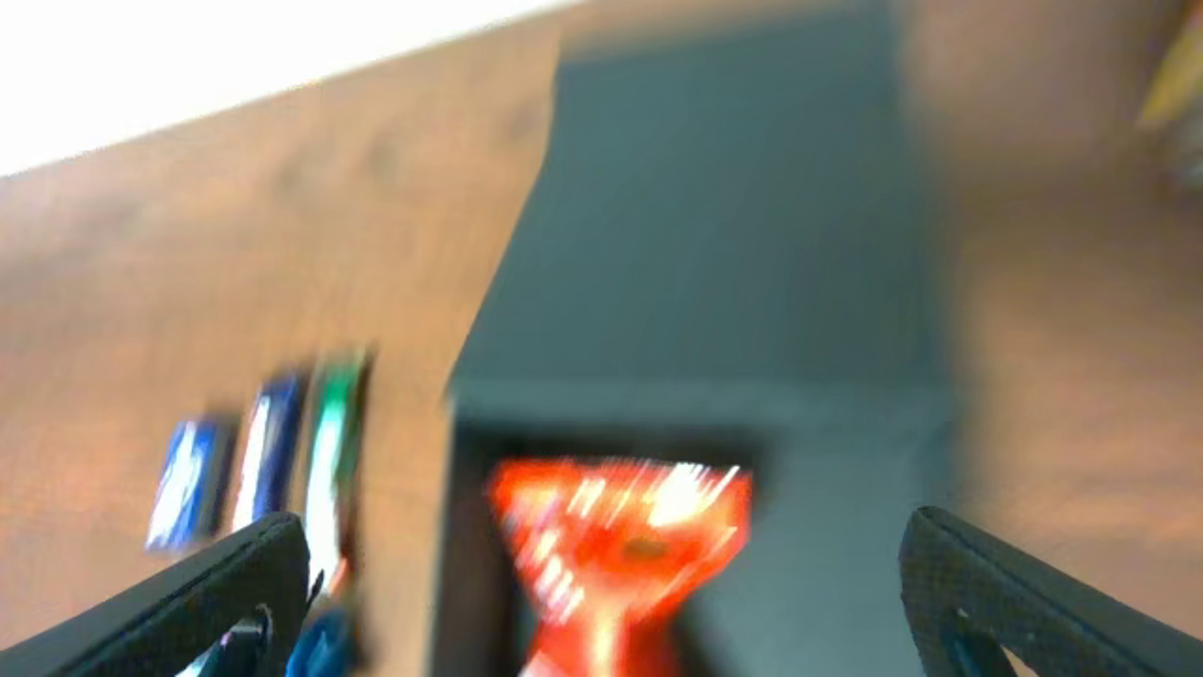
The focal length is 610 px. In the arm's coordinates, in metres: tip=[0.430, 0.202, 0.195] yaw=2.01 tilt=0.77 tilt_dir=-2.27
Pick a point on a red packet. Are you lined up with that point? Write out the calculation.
Red packet: pixel (624, 527)
Where the gripper would land if lowered straight down: (767, 516)
Offset right in the image ≈ -0.053 m
Offset up in the image ≈ -0.004 m
Image right, in the arm's axes = (cos(yaw), sin(yaw)) = (cos(2.01), sin(2.01)) = (-0.425, 0.905)
Image up, in the arm's axes = (-sin(yaw), cos(yaw)) = (-0.905, -0.425)
Move = offset right × image right + offset up × image up = -0.053 × (-0.425, 0.905) + (-0.004) × (-0.905, -0.425) = (0.026, -0.046) m
Goal = tip + move = (0.430, 0.202) + (0.026, -0.046) = (0.456, 0.156) m
Length of the move = √(0.026² + (-0.046)²) = 0.053 m
Lined up (within 0.02 m)? 0.053 ≥ 0.02, so no
